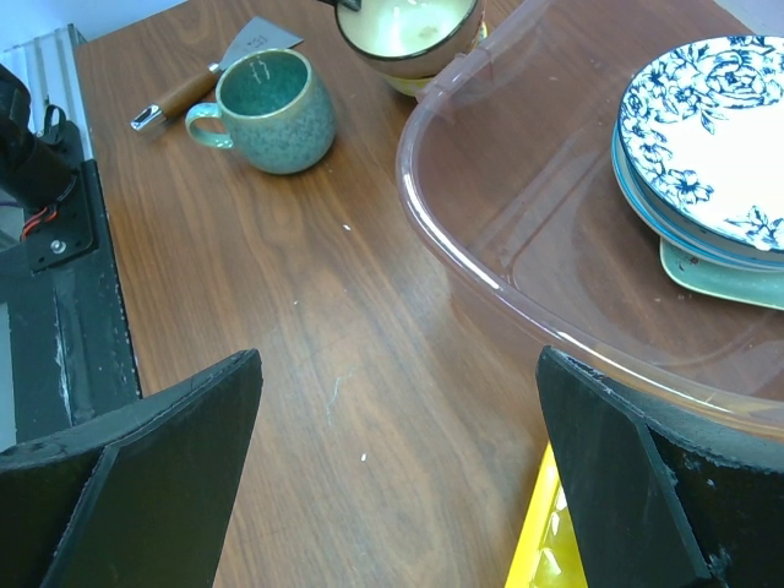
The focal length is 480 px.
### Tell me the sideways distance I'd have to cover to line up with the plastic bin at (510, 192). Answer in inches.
From here, 4.1 in to the right.

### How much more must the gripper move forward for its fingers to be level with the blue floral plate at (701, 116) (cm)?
The blue floral plate at (701, 116) is 27.6 cm ahead.

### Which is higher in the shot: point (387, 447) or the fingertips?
The fingertips are higher in the shot.

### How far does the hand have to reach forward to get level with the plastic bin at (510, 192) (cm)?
I'd say 29.2 cm.

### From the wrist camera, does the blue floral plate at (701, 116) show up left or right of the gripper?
Right.

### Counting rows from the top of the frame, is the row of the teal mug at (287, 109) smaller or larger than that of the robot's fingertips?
The row number is smaller for the teal mug at (287, 109).

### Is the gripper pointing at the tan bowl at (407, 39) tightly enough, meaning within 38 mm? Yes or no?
No

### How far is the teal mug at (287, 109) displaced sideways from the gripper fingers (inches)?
Probably 3.9 in to the left.

